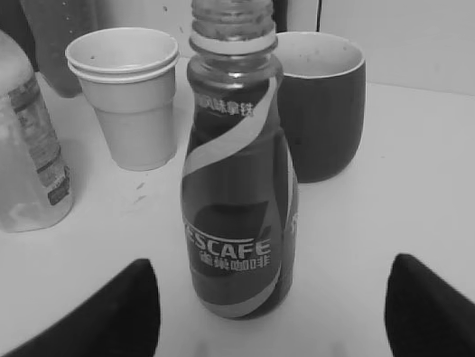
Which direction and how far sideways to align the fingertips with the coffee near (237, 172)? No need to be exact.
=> 14 mm to the left
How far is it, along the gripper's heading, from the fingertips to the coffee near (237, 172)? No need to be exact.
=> 61 mm
